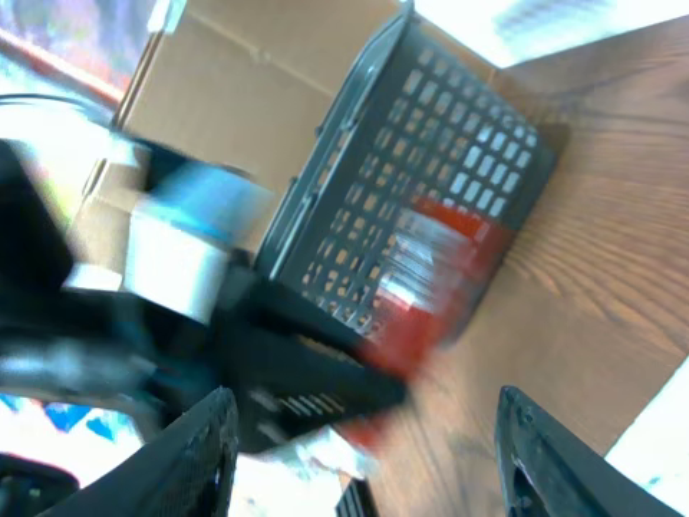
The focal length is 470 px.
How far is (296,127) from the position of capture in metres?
0.909

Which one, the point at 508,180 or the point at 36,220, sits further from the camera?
the point at 508,180

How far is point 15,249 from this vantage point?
0.186 meters

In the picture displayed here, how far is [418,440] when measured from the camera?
63.7cm

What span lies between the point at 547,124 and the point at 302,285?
44.2cm

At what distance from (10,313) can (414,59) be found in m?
0.470

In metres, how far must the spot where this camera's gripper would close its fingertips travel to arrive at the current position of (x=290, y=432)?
0.114

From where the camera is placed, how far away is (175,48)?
0.834 metres

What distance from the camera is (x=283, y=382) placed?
18.9 cm

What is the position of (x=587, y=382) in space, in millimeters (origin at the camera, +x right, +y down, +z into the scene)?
(227, 116, 425)

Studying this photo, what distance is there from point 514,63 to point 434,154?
1.490 feet

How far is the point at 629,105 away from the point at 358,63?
0.386m

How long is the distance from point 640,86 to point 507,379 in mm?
380

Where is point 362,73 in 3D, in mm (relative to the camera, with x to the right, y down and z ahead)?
(29, -289, 728)

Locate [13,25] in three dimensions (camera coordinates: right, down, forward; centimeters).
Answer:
(-68.1, -48.2, 97.4)

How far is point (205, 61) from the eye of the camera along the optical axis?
84.9cm

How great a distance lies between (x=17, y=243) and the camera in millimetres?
187

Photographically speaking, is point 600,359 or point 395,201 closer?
point 600,359

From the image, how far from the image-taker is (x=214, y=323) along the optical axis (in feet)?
0.608

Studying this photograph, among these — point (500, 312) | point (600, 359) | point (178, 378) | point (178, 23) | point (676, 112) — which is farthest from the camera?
point (178, 23)

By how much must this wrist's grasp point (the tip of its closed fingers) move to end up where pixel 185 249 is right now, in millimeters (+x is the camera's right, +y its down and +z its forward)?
(-58, -38, 67)

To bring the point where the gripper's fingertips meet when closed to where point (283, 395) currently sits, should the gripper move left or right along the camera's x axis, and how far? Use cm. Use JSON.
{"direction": "left", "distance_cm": 2.8}

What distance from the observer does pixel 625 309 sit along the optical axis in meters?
0.422

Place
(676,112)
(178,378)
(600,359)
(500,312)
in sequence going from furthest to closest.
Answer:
(500,312)
(676,112)
(600,359)
(178,378)

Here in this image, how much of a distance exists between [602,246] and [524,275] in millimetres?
113

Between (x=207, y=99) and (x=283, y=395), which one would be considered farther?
(x=207, y=99)

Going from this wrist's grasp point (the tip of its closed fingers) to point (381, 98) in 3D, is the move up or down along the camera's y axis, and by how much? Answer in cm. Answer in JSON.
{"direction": "up", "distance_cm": 21.6}
